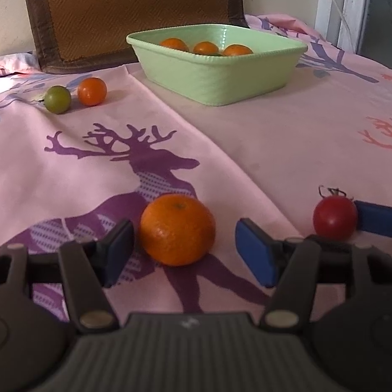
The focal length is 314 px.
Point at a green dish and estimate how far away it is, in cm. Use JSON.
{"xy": [224, 75], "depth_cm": 27.0}
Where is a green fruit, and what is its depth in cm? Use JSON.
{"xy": [57, 99], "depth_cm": 27.5}
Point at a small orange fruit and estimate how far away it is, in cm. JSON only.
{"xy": [92, 91], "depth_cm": 28.9}
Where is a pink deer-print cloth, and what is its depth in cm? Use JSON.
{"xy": [286, 133], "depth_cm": 26.2}
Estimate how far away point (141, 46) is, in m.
0.315
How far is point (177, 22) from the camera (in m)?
0.520
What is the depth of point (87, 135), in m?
0.250
